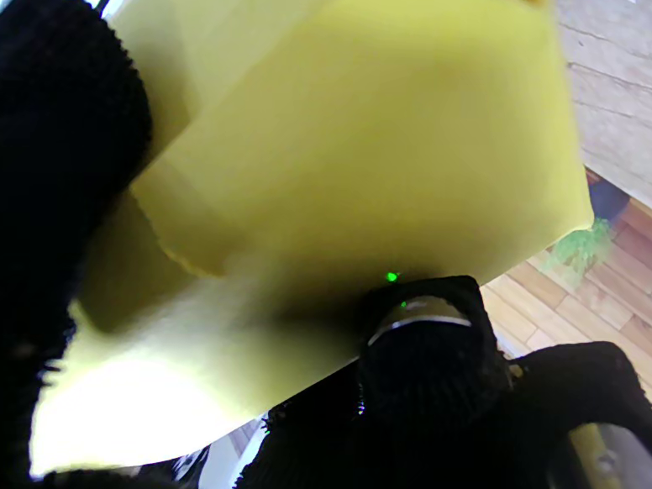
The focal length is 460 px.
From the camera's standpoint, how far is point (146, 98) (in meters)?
0.077

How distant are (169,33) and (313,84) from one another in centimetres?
2.8

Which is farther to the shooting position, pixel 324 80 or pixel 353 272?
pixel 353 272

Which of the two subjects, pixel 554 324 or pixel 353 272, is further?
pixel 554 324

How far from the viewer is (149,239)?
0.079 meters

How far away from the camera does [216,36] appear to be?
0.072 metres

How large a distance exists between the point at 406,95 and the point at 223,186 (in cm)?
3.2

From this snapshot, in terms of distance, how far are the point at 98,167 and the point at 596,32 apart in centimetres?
28.9

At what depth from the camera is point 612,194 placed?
537mm

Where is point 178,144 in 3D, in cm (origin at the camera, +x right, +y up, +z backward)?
(-2.1, 1.5, -7.2)

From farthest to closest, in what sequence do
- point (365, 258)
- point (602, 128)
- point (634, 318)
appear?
point (634, 318) → point (602, 128) → point (365, 258)

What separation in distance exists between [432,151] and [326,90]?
0.022 m

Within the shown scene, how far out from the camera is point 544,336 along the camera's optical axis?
52.6 cm

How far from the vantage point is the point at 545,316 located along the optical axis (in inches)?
20.91

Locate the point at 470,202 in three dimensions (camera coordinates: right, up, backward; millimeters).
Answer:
(29, 8, -89)

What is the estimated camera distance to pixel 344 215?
83 mm

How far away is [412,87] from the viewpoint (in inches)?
2.78

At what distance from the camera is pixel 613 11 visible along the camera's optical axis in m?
0.231

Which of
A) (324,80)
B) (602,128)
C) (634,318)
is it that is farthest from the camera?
(634,318)

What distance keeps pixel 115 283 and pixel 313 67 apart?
48 millimetres

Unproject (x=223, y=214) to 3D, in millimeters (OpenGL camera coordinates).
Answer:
(-16, 5, -78)

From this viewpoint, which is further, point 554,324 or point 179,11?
point 554,324
